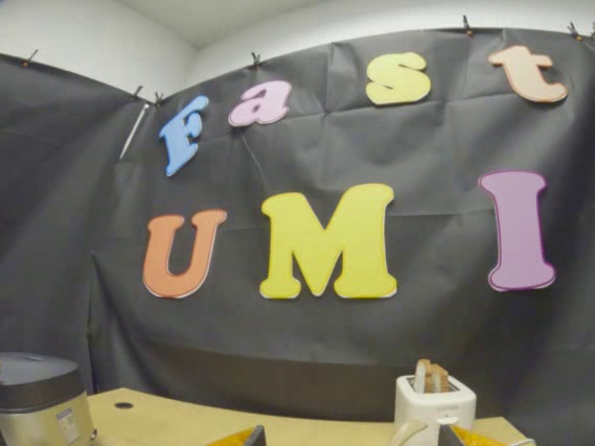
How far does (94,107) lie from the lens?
4.593 feet

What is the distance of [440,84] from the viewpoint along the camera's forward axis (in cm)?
90.1

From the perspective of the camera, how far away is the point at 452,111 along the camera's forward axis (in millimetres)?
848

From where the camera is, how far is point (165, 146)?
52.21 inches

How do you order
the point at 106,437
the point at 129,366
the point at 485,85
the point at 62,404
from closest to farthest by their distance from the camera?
the point at 62,404
the point at 106,437
the point at 485,85
the point at 129,366

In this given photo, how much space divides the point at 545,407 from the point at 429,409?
0.389 meters

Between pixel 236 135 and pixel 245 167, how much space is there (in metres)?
0.175

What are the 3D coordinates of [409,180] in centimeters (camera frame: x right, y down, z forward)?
(27.2, -13.2, 83.1)

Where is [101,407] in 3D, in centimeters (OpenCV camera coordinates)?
(-59.2, 53.4, 73.0)

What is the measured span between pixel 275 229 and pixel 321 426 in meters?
0.586

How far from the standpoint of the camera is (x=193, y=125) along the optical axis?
51.10 inches

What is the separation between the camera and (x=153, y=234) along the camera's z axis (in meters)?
1.128

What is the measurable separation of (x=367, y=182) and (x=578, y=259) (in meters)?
0.562

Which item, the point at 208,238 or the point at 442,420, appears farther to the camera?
the point at 208,238

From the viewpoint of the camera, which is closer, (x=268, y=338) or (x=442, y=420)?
(x=442, y=420)

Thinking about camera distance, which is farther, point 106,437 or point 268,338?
point 268,338

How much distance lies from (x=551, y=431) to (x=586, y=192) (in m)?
0.659

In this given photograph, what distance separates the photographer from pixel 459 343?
0.653 m

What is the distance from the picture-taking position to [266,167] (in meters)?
1.039

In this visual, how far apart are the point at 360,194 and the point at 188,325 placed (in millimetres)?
633

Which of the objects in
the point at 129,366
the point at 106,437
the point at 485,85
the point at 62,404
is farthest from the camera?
the point at 129,366

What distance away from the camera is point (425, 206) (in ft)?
2.588

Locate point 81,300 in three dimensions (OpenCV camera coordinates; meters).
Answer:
(-0.854, 0.269, 1.120)
